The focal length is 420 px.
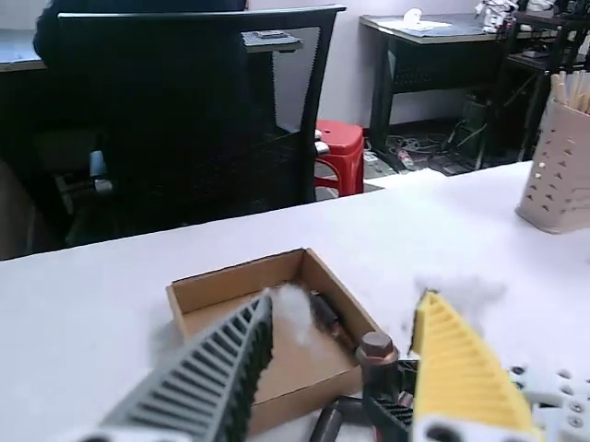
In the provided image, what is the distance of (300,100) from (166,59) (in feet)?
0.873

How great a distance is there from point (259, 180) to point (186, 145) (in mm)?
183

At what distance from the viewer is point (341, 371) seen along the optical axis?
37.1 centimetres

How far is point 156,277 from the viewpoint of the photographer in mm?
485

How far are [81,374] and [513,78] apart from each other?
6.727 ft

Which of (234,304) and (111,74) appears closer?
(234,304)

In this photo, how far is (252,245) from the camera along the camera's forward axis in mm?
534

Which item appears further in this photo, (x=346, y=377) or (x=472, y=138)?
(x=472, y=138)

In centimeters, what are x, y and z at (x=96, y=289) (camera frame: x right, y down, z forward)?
(-22.5, 7.8, 47.0)

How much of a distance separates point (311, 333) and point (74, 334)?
237mm

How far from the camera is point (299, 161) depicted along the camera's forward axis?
3.078 feet

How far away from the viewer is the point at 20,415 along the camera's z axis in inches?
13.56

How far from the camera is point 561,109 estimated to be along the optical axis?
0.488 metres

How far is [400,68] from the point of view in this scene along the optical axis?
198.0 cm

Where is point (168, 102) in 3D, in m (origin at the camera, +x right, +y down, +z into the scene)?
(-0.231, -0.212, 0.750)

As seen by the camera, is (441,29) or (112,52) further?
(441,29)

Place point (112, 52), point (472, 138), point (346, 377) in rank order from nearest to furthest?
point (346, 377)
point (112, 52)
point (472, 138)

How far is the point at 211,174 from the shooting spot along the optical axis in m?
0.871

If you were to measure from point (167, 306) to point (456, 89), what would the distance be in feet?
7.494

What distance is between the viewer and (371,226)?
22.30 inches

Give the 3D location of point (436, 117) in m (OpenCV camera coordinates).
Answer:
(0.805, -0.593, 2.396)

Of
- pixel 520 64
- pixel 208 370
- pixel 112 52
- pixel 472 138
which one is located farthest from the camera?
pixel 472 138

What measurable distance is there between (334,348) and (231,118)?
0.547 metres
